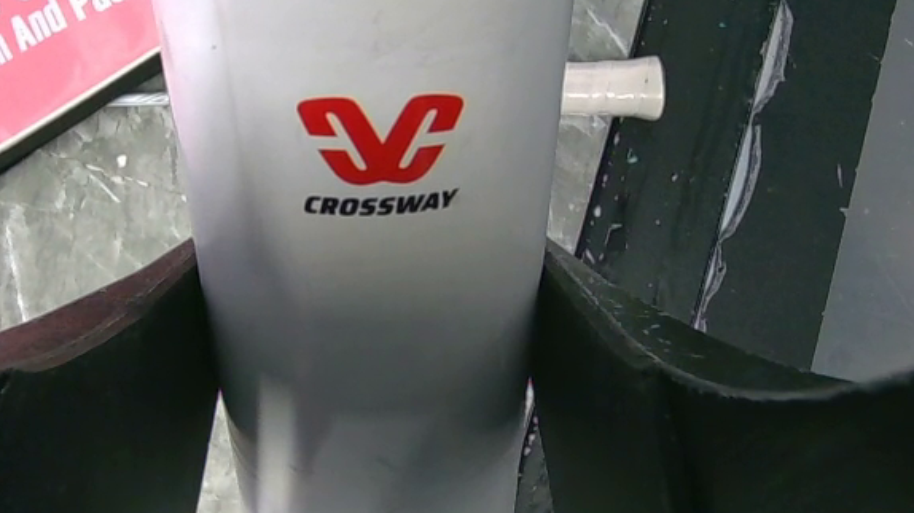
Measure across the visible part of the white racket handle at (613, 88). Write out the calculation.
Physical span ≈ 2.6 cm
Endpoints: (613, 61), (613, 115)
Span in the image = 115 − 61 = 54 px
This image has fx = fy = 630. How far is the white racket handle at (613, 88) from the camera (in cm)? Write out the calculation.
Depth = focal length × physical span ÷ span in the image = 630 × 2.6 ÷ 54 = 30.3 cm
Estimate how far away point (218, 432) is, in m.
0.330
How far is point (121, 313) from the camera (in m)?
0.091
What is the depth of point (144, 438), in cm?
9.0
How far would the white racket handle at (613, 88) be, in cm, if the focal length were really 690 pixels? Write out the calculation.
Depth = focal length × physical span ÷ span in the image = 690 × 2.6 ÷ 54 = 33.2 cm
